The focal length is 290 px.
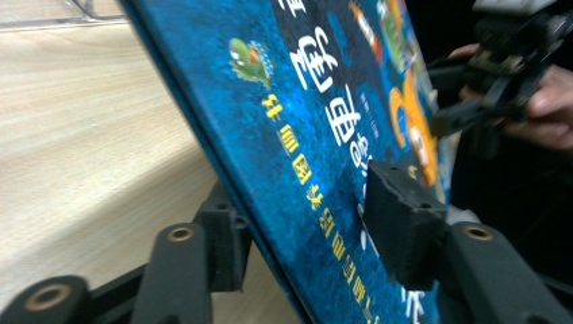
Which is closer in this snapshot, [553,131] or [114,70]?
[114,70]

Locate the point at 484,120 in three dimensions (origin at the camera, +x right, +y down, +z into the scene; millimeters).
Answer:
(170, -36, 251)

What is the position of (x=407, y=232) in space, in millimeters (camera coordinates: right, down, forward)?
(31, 18, 74)

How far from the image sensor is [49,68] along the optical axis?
0.15m

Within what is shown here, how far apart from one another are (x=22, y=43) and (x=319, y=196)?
174mm

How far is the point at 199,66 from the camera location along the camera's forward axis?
0.07 metres

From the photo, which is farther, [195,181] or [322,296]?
[195,181]

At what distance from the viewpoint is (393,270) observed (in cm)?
8.2

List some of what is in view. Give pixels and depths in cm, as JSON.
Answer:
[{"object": "book", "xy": [304, 101], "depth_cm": 9.5}]

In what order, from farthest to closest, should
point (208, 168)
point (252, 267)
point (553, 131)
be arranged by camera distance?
point (553, 131)
point (208, 168)
point (252, 267)

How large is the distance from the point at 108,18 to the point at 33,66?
0.07 metres

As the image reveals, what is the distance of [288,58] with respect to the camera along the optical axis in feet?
0.30

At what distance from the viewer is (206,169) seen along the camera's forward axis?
6.46 inches

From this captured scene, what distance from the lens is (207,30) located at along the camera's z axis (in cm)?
7.0

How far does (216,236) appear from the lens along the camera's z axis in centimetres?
7.2

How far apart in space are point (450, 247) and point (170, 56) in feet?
0.24

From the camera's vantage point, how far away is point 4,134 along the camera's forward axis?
122mm

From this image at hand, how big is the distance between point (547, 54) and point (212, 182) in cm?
30.4
